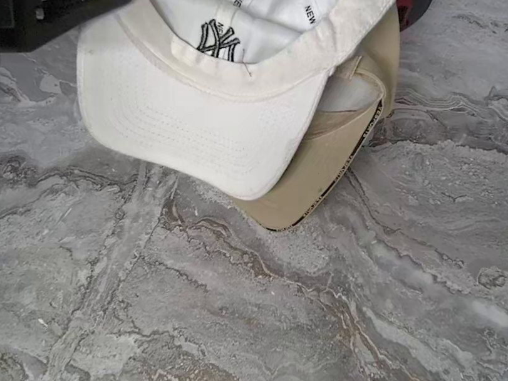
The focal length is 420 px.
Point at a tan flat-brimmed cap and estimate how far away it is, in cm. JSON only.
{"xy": [323, 175], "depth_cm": 32.2}
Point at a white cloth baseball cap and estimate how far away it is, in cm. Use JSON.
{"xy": [198, 112], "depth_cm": 30.7}
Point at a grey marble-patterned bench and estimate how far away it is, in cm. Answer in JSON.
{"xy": [497, 259], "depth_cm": 34.8}
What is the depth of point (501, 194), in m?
0.37
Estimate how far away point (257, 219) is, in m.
0.36
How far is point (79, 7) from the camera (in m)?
0.28
